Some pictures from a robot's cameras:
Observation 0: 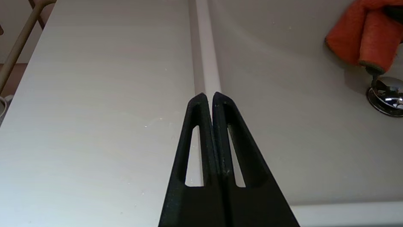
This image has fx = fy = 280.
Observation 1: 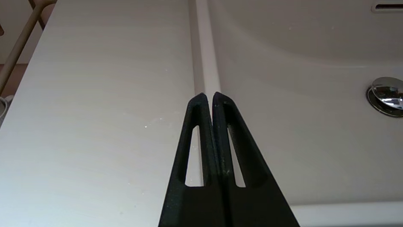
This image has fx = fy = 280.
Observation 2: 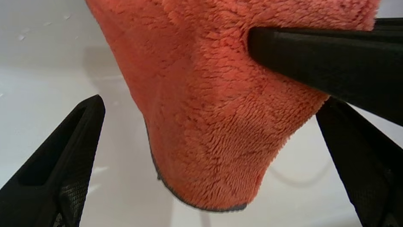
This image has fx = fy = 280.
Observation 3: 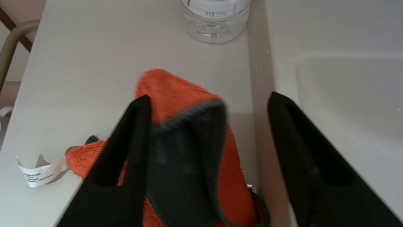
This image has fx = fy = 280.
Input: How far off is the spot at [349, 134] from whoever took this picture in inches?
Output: Maybe 11 inches.
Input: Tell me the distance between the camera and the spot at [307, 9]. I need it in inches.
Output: It's about 9 inches away.
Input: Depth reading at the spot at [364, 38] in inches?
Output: Estimated at 9 inches.
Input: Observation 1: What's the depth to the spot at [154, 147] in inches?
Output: The depth is 11 inches.
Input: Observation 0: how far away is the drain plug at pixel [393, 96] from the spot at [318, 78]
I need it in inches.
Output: Approximately 4 inches.
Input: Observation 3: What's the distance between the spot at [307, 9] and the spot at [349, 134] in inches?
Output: Just about 5 inches.
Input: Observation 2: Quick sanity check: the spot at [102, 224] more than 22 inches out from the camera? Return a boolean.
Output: False
